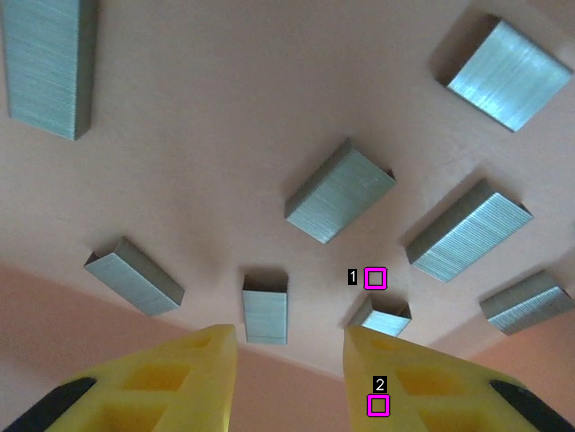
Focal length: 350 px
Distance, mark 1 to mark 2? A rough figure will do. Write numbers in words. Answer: four centimetres
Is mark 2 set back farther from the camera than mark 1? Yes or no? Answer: no
